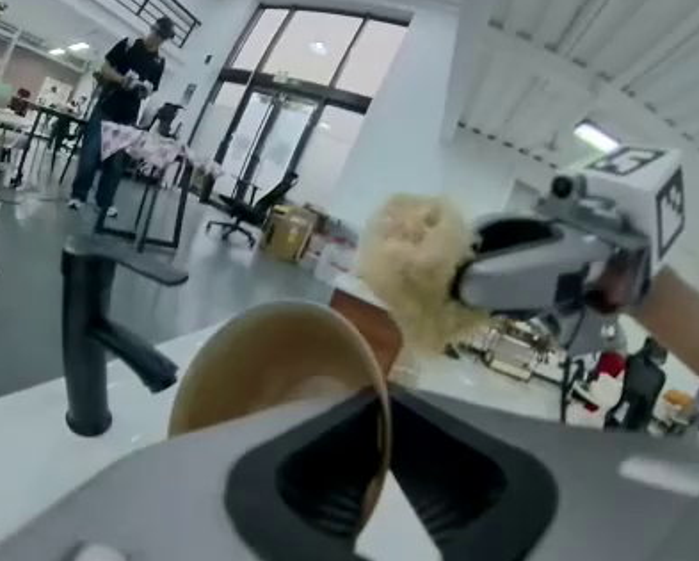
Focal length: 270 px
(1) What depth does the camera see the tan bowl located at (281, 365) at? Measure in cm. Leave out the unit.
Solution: 14
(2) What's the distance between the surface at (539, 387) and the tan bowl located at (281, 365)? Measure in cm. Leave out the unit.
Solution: 454
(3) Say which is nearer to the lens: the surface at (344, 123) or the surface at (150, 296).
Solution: surface at (150, 296)
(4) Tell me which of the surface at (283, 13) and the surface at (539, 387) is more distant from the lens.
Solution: surface at (283, 13)
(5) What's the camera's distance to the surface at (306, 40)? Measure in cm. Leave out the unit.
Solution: 406
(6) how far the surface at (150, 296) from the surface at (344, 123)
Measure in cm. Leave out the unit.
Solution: 400
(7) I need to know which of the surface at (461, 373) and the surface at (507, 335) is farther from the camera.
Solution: surface at (507, 335)
